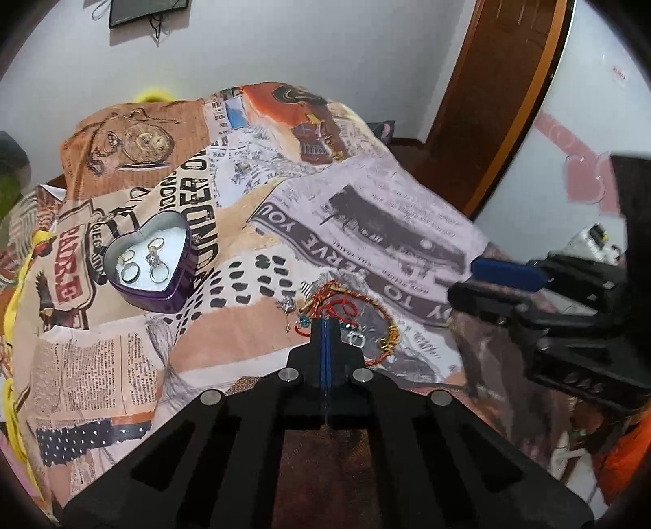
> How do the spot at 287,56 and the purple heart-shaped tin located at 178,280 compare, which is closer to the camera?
the purple heart-shaped tin located at 178,280
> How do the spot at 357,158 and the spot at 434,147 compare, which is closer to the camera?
the spot at 357,158
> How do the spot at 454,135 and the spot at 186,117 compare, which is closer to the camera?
the spot at 186,117
